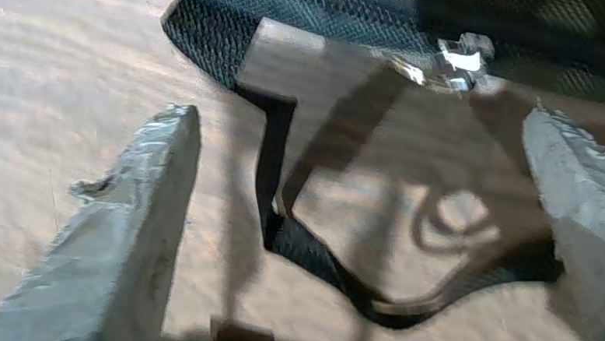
depth to pixel <1, 170>:
42.9 cm.
estimated depth of pixel <317, 136>:
31.1 cm.
viewer distance to pixel <85, 46>:
34.7 cm.
pixel <130, 32> to pixel <362, 256> straight line:
21.2 cm.
lens-to-pixel <463, 280> distance:
31.3 cm.
pixel <362, 256> distance to camera:
33.3 cm.
distance camera to pixel <57, 71>:
36.6 cm.
pixel <130, 32> camera range:
33.0 cm.
